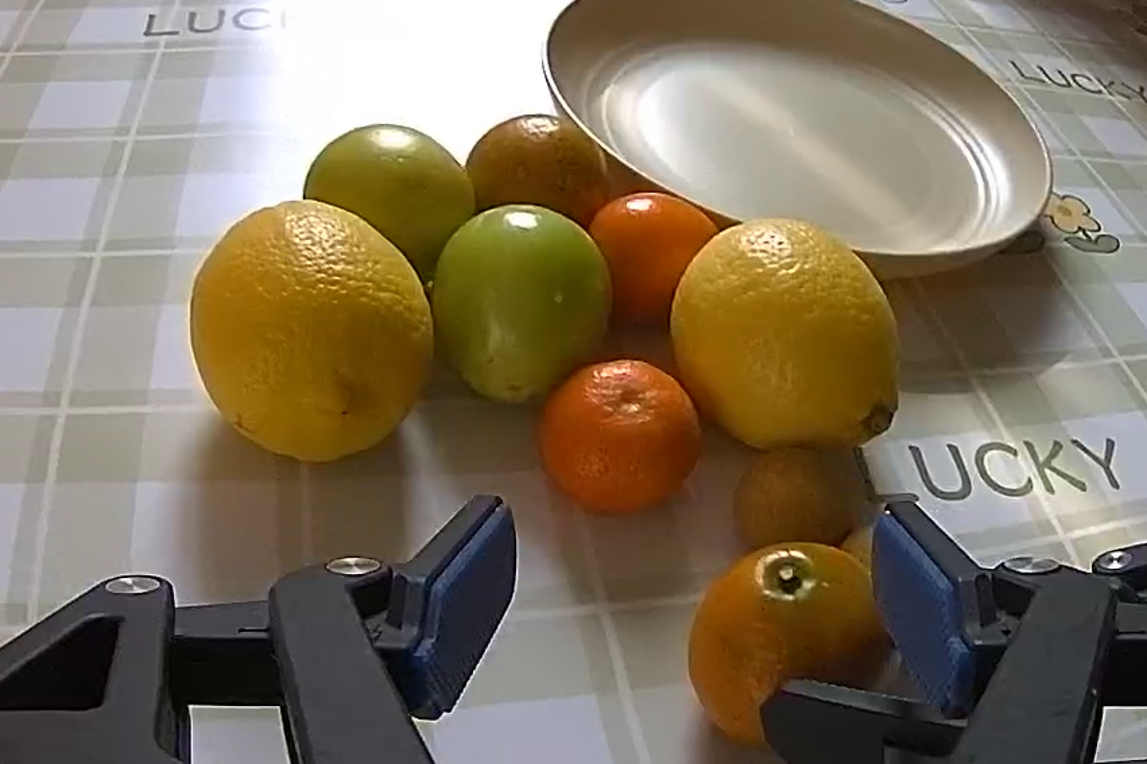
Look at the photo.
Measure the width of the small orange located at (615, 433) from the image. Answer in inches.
1.4 inches

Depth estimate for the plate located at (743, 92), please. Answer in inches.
15.3 inches

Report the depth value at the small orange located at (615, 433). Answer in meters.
0.218 meters

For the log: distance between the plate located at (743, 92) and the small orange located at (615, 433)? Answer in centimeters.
20.5 centimeters

